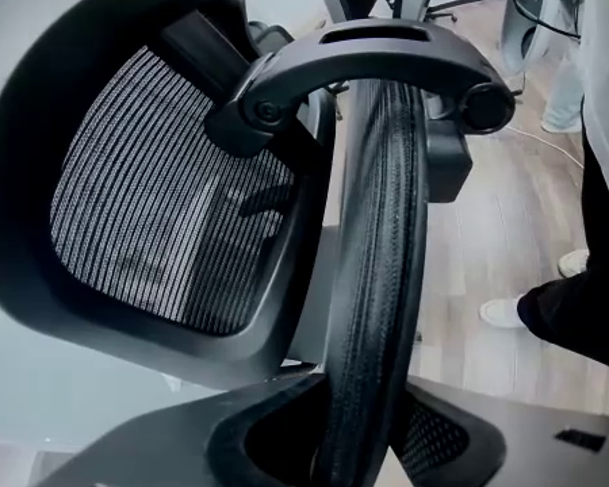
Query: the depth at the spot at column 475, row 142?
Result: About 808 mm
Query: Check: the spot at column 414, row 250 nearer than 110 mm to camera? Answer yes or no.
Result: Yes
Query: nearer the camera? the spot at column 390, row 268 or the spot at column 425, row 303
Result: The spot at column 390, row 268
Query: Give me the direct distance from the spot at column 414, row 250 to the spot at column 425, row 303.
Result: About 823 mm
